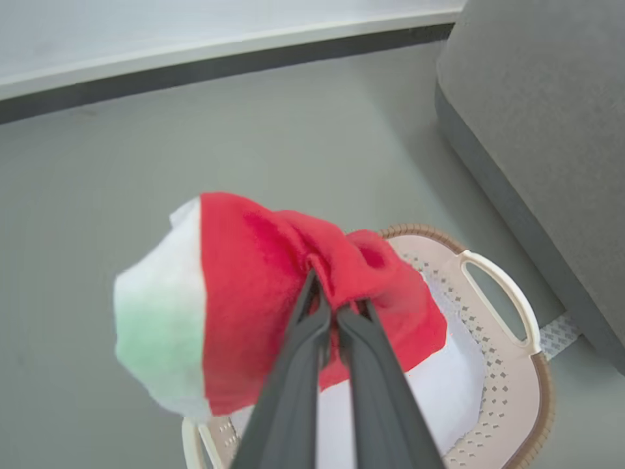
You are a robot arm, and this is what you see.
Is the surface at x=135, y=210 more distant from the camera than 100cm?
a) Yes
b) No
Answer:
b) No
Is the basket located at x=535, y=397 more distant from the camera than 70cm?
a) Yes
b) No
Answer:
b) No
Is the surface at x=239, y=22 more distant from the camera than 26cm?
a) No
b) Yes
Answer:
b) Yes
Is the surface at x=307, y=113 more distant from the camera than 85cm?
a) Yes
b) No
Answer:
b) No
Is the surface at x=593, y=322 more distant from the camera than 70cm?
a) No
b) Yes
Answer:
a) No
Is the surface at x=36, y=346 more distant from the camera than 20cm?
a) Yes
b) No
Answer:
a) Yes
